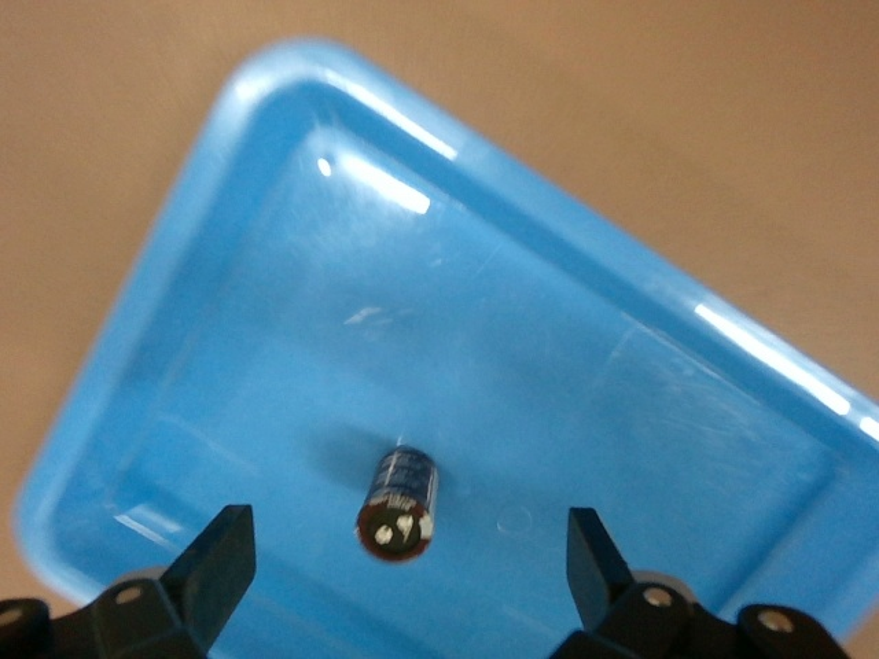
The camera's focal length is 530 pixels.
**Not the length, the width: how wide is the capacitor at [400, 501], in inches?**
1.1 in

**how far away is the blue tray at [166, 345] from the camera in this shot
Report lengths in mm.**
229 mm

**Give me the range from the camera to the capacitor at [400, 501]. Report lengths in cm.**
20.3 cm

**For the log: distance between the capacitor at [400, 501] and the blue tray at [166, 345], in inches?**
4.8 in

